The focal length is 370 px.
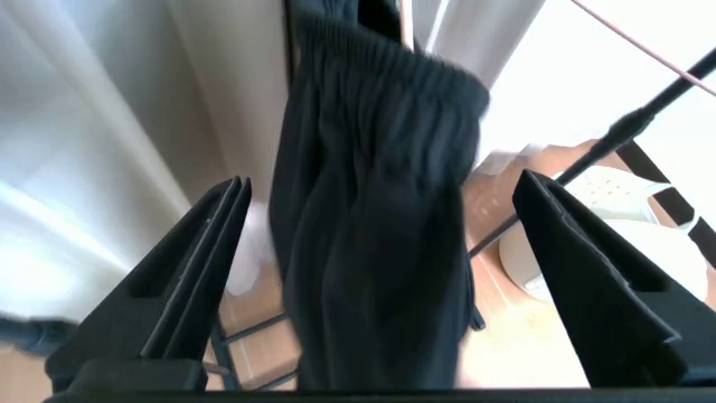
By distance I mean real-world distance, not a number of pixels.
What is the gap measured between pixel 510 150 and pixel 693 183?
727 millimetres

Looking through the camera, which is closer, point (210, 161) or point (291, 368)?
point (210, 161)

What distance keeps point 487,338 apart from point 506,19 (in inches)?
37.27

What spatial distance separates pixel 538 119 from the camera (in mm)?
1104

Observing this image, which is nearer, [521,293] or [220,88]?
[220,88]

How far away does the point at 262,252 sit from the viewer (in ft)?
3.527

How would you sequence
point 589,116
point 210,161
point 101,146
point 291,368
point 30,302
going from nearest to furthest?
point 101,146, point 210,161, point 30,302, point 291,368, point 589,116

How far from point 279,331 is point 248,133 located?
73.5cm

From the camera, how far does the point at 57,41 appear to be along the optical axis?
13.27 inches

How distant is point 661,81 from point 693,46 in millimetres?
168

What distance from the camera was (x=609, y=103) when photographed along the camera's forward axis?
4.138ft

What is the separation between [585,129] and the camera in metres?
1.423

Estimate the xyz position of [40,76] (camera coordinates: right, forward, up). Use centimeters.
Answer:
(-31.7, 37.1, 12.2)

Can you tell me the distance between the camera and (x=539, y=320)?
1.209 m

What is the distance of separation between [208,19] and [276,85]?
11.3cm

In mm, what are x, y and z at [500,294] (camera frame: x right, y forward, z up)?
(490, 1237, -326)

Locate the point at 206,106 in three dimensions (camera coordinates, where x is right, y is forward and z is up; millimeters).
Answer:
(-213, 527, 131)

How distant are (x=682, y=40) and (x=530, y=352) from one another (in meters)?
1.004

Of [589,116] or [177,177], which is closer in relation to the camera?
[177,177]

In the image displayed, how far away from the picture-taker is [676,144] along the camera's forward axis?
4.457 feet

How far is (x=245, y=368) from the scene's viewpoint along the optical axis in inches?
41.78

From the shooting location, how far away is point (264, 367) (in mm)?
1067

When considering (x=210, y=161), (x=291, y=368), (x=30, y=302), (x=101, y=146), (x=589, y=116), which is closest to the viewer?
(x=101, y=146)
